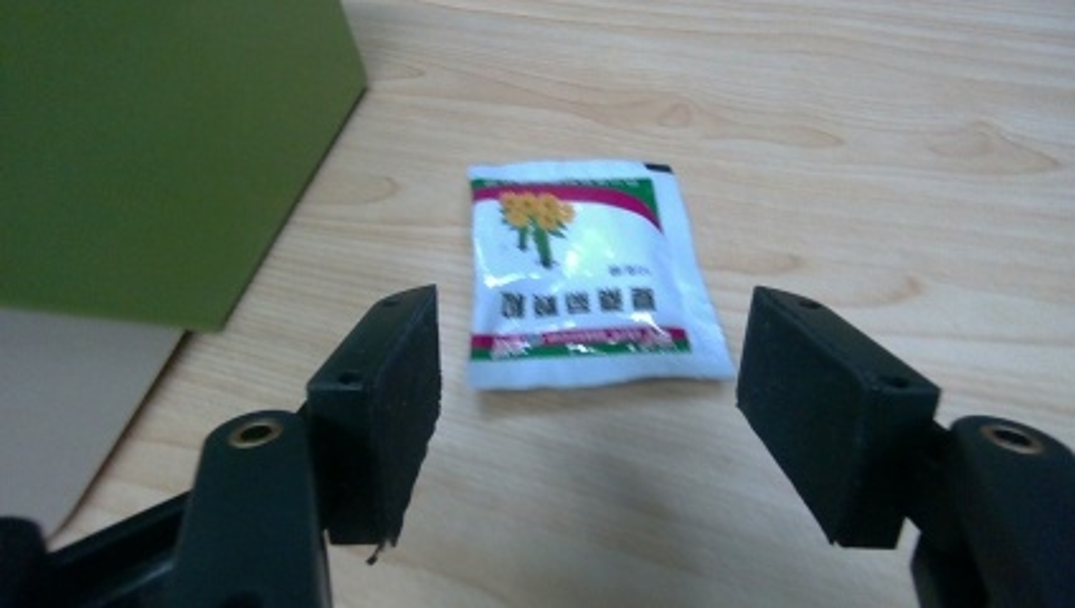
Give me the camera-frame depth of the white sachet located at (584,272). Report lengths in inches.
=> Along the camera's viewing axis, the white sachet located at (584,272) is 6.3 in out.
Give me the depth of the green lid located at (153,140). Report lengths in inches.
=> Along the camera's viewing axis, the green lid located at (153,140) is 5.2 in out.
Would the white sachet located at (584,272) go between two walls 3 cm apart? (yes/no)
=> No
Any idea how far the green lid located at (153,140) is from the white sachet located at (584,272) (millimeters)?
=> The actual distance between the green lid located at (153,140) and the white sachet located at (584,272) is close to 113 mm.
